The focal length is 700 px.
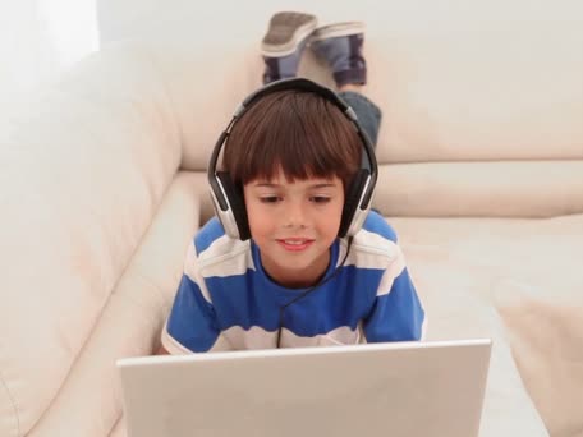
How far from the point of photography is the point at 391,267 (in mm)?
1108

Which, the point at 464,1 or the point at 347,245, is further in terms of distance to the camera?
the point at 464,1

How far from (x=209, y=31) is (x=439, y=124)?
2.53 feet

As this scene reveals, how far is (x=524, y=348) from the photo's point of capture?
1.46 metres

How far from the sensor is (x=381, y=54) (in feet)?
5.88

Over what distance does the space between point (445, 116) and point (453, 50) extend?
0.17 metres

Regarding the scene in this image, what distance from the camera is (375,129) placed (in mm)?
1716

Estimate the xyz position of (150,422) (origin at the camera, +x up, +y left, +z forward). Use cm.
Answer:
(-19, 13, 66)

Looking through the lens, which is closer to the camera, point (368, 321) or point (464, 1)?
point (368, 321)

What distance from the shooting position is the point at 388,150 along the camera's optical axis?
1793mm

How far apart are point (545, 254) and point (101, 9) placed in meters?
1.40

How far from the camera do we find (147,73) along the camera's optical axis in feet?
5.45

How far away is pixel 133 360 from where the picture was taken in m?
0.62

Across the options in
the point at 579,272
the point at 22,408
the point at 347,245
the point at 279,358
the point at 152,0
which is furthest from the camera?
the point at 152,0

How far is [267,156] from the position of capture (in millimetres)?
947

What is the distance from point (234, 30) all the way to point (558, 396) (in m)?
1.34

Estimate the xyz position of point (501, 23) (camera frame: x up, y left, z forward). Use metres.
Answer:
(0.57, -0.62, 2.08)

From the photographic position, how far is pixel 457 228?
1.77 metres

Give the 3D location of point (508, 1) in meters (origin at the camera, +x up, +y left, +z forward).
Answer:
(0.63, -0.63, 2.06)

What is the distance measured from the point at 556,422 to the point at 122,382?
1.13 m

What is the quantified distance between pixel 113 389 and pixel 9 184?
0.34m

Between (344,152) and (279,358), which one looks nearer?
(279,358)

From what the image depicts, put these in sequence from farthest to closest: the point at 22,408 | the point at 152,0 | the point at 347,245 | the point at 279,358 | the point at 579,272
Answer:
1. the point at 152,0
2. the point at 579,272
3. the point at 347,245
4. the point at 22,408
5. the point at 279,358
